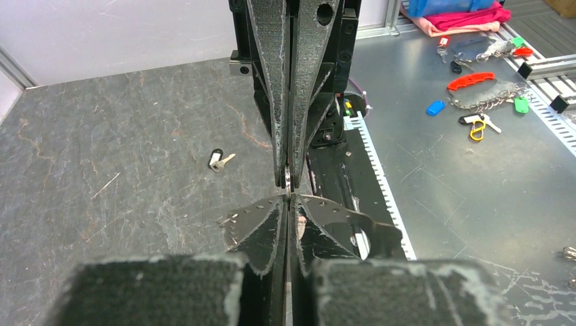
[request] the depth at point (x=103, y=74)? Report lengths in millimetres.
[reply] 823 millimetres
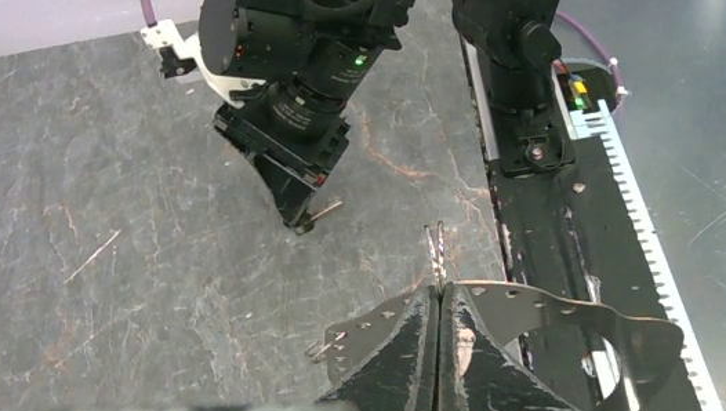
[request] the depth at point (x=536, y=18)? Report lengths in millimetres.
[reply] 495 millimetres
